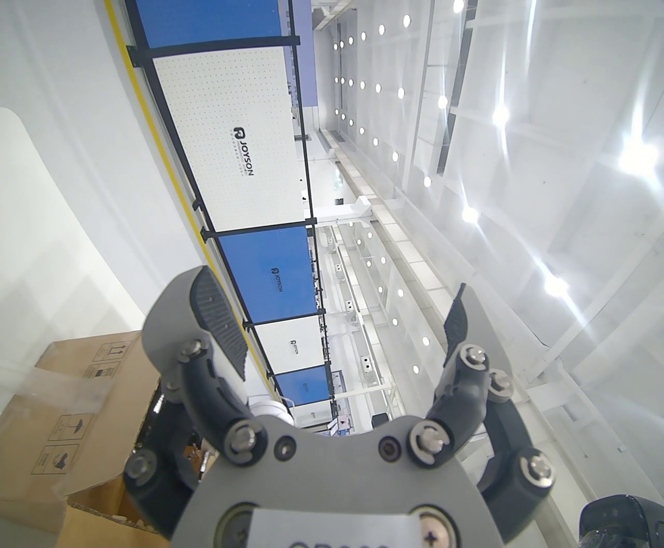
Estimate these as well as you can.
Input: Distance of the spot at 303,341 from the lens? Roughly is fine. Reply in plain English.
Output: From the viewpoint of this photo, the spot at 303,341 is 161 in away.
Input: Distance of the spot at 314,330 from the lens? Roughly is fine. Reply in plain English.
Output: From the viewpoint of this photo, the spot at 314,330 is 156 in away.
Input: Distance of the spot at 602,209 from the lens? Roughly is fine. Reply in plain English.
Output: From the viewpoint of this photo, the spot at 602,209 is 88 in away.
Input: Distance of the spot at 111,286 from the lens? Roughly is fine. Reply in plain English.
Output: From the viewpoint of this photo, the spot at 111,286 is 21 in away.
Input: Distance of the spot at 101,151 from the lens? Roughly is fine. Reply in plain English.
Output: From the viewpoint of this photo, the spot at 101,151 is 52 in away.
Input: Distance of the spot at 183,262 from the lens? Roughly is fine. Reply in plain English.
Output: From the viewpoint of this photo, the spot at 183,262 is 83 in away.
